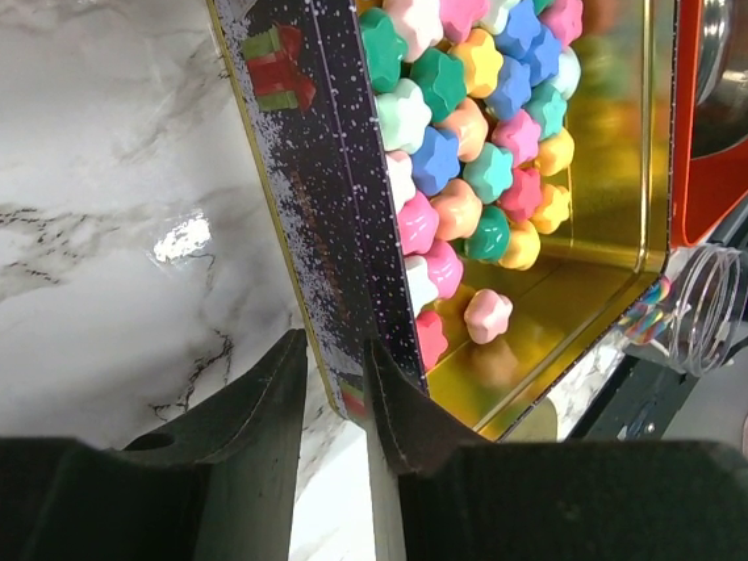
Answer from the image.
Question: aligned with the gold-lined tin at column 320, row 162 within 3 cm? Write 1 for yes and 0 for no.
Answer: 0

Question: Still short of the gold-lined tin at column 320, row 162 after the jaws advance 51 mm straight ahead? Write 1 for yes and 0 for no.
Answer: 0

